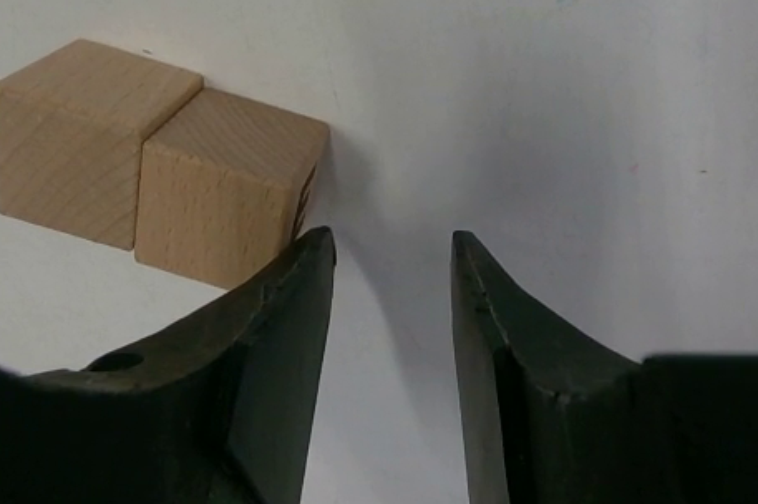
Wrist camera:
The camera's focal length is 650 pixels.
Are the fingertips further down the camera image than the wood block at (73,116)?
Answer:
Yes
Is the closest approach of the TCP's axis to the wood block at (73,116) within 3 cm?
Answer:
No
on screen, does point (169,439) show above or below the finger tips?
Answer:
Below
